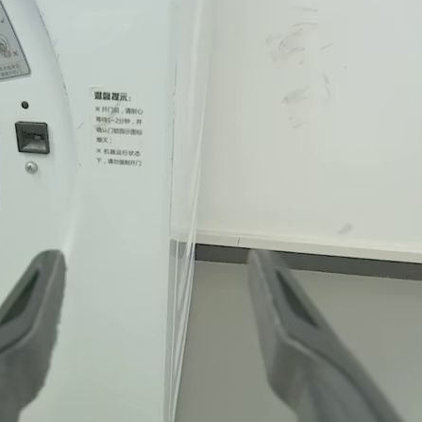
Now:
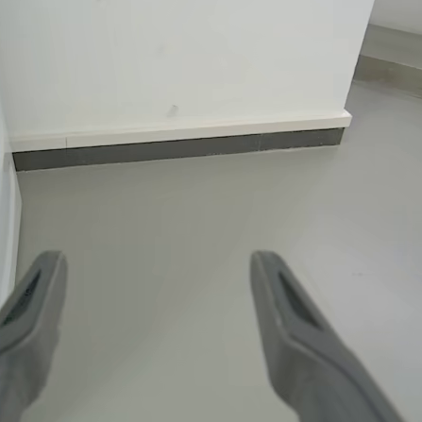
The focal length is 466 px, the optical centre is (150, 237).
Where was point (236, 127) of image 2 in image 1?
[410, 255]
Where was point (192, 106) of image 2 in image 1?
[367, 228]
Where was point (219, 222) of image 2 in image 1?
[384, 346]
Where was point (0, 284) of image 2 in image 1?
[179, 363]
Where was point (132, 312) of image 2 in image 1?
[290, 417]
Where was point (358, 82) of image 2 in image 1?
out of view
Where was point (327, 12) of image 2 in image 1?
out of view
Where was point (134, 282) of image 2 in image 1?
hidden
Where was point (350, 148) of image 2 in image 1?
out of view
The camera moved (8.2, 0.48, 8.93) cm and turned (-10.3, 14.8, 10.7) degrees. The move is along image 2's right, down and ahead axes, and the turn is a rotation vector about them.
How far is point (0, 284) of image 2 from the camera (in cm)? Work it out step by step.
In image 1: (179, 363)
Lens distortion: small
Without the rotation = (179, 363) rotated by (10.3, -14.8, -10.7) degrees = (74, 281)
Shift in x = 74 − 0 = 74 px
Pixels from centre = 74 − 150 = -76 px
Depth = (focal length × move right − pixels from centre × move ahead) / shift = (466 × 8.2 − (-76) × 8.93) / 74 = (3821.2 − (-678.68)) / 74 = 4499.88 / 74 = 60.8 cm
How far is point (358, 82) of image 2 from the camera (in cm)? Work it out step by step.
In image 1: out of view, so can't triangulate
Estimated depth ≈ 123.8 cm
